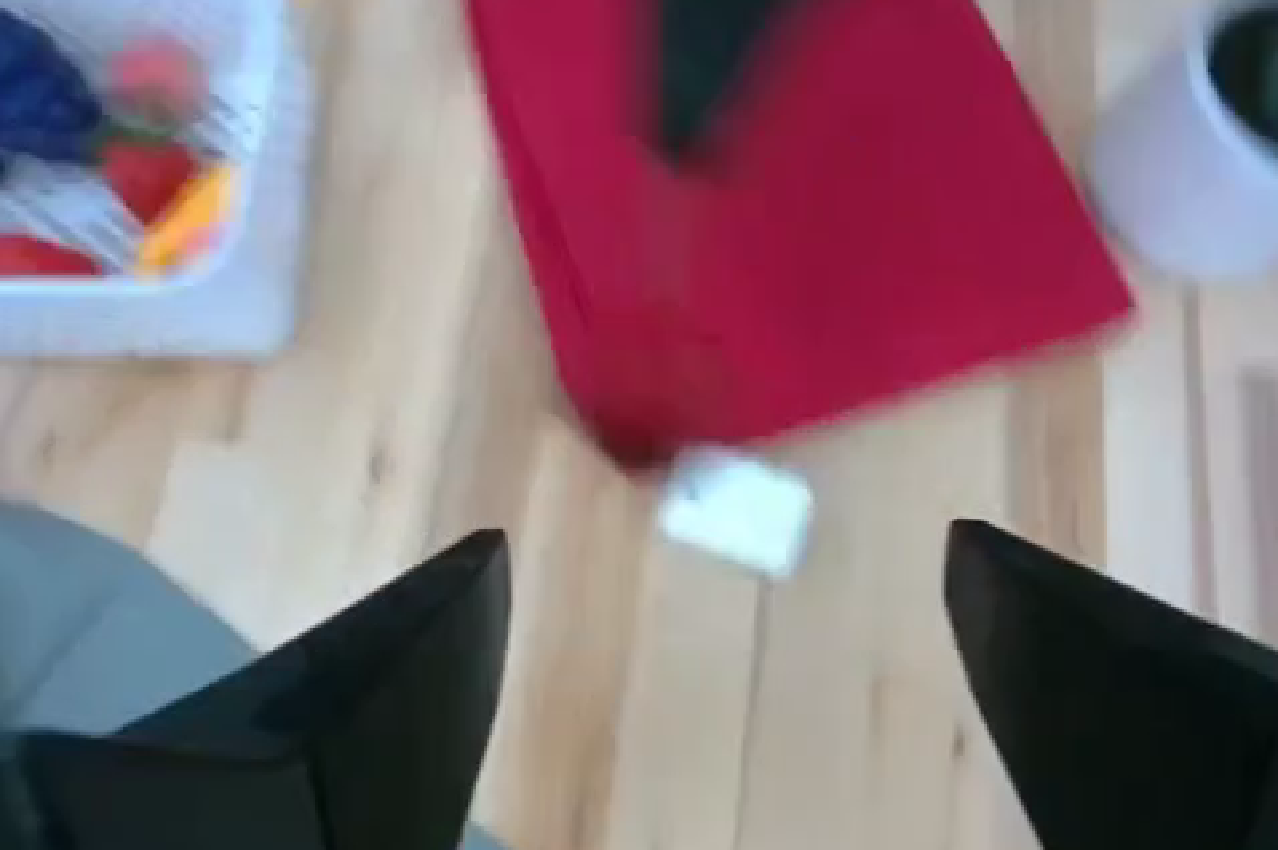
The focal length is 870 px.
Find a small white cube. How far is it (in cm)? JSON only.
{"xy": [736, 514], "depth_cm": 32.1}
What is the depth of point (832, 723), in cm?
30.6
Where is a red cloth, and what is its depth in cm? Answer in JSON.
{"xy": [795, 217], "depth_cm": 35.3}
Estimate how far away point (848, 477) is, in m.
0.333
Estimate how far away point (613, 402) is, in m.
0.324
